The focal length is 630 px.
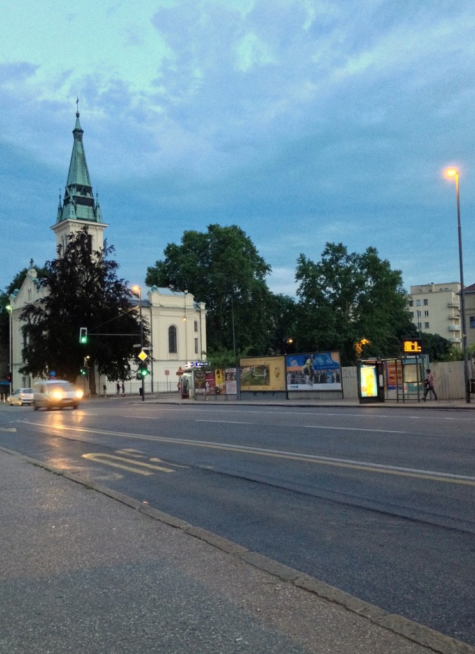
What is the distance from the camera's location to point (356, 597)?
13.7ft

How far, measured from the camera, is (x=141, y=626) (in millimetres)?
3768

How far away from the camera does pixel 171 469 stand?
10344 millimetres

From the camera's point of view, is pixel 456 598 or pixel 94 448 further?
pixel 94 448

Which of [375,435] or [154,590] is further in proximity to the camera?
[375,435]

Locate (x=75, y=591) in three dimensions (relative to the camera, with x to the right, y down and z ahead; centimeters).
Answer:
(-113, 185, 443)

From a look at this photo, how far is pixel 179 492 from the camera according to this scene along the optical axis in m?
8.34

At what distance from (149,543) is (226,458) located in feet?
19.0

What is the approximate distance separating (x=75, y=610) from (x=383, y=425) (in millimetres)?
13741

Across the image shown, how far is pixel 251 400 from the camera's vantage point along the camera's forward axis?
135ft

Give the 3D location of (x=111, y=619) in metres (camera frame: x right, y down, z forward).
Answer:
(-0.78, 1.80, 3.90)

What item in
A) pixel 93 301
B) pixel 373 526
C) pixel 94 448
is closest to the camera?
pixel 373 526

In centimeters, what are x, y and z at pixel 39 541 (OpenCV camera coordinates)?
(-184, 199, 590)

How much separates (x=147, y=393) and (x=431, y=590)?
6971 cm

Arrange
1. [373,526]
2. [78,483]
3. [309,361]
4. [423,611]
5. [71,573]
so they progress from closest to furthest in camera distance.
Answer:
[423,611] → [71,573] → [373,526] → [78,483] → [309,361]

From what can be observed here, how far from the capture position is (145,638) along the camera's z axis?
3.59 metres

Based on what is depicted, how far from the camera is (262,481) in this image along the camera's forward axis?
891 cm

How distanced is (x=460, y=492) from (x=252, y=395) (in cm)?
3419

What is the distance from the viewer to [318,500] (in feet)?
24.4

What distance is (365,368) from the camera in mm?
30562

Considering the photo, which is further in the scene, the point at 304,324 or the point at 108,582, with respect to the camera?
the point at 304,324

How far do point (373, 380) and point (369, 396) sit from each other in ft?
2.63

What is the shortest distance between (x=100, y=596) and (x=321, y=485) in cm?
456
